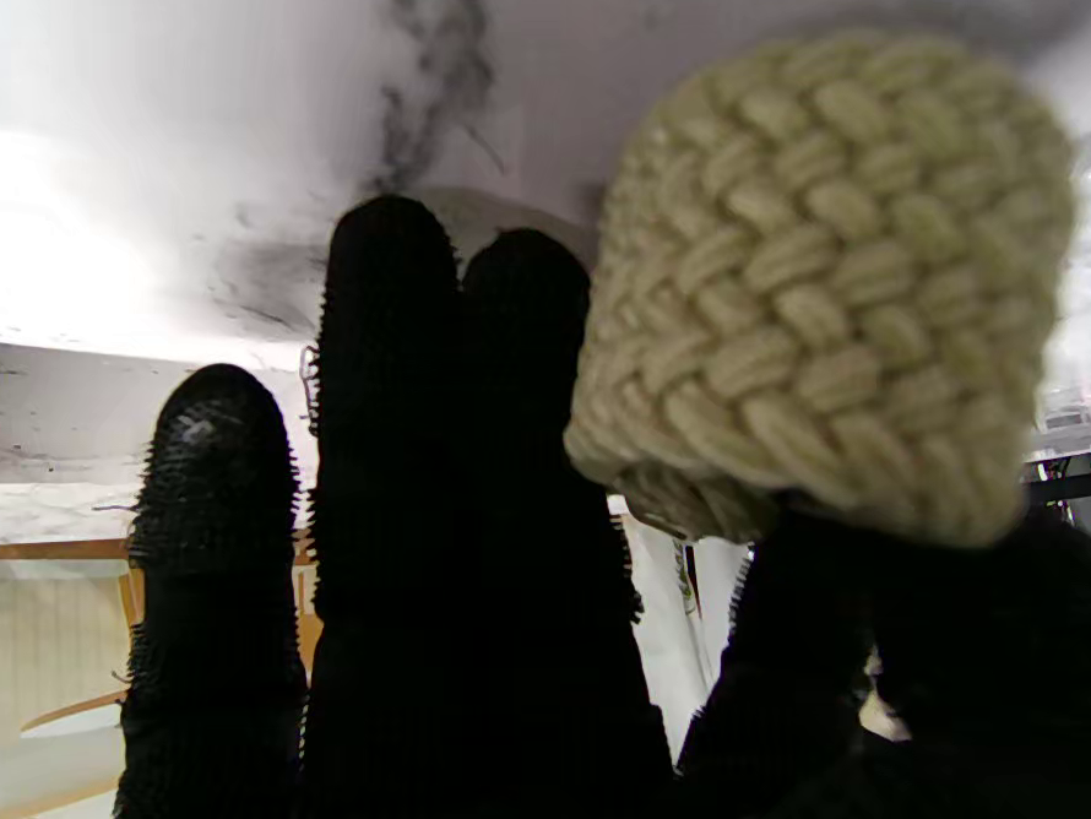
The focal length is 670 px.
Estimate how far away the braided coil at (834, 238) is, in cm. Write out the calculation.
Physical size: about 4.4 cm
Opposite edges: (791, 490), (870, 32)
Size in the image = sqrt((870 - 791)^2 + (490 - 32)^2) = 465 px
Depth = focal length * physical size / size in the image = 670 * 4.4 / 465 = 6.3 cm
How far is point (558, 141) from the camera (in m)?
0.078
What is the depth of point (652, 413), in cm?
6.8
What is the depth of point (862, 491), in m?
0.062
